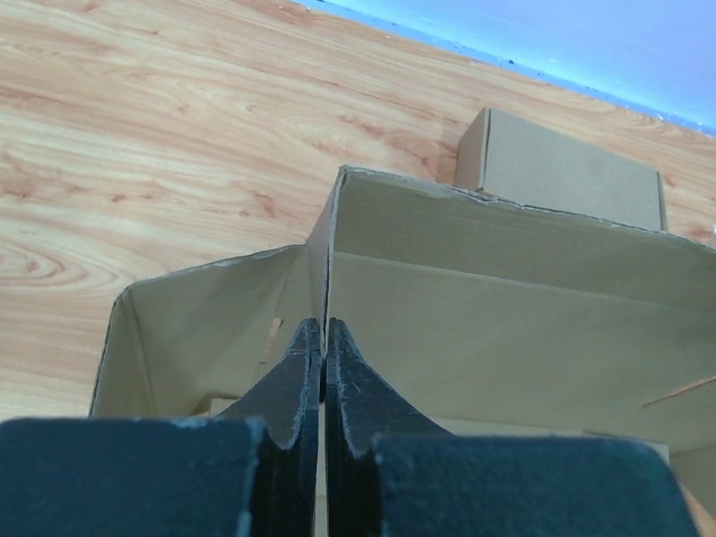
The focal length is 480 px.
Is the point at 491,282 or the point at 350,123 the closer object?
the point at 491,282

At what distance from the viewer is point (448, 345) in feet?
0.799

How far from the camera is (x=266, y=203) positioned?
393mm

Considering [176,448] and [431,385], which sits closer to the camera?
[176,448]

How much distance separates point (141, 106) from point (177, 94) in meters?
0.033

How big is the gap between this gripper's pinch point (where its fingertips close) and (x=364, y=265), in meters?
0.045

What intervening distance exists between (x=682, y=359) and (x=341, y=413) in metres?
0.261

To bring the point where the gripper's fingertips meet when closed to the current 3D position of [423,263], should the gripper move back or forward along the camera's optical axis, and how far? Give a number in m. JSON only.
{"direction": "forward", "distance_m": 0.041}

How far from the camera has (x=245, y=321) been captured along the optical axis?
215mm

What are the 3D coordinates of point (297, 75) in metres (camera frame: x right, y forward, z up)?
(-0.058, 0.453, 0.182)

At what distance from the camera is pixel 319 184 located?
41.5cm

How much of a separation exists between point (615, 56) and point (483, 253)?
49.7 cm

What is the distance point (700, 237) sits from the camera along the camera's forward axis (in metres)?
0.523

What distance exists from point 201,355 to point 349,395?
161 millimetres

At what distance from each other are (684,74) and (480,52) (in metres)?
0.232

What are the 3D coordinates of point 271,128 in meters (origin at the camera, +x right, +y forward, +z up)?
(-0.077, 0.422, 0.123)

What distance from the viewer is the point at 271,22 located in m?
0.469

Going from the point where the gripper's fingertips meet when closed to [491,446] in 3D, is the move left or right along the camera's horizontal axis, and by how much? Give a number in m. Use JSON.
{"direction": "right", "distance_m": 0.020}

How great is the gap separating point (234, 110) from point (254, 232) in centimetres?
11.9

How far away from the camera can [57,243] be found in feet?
1.087

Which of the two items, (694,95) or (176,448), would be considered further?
(694,95)

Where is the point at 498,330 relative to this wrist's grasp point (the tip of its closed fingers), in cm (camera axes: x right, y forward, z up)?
(7.8, 8.6, -1.1)

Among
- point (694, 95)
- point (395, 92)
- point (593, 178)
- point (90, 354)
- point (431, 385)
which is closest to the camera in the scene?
point (431, 385)

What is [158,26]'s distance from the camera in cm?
42.9

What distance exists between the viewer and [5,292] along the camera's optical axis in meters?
0.309

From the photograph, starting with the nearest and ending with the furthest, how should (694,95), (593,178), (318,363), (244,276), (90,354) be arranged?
(318,363), (244,276), (90,354), (593,178), (694,95)

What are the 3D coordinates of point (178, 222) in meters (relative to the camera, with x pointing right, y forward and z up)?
(-0.138, 0.364, 0.036)
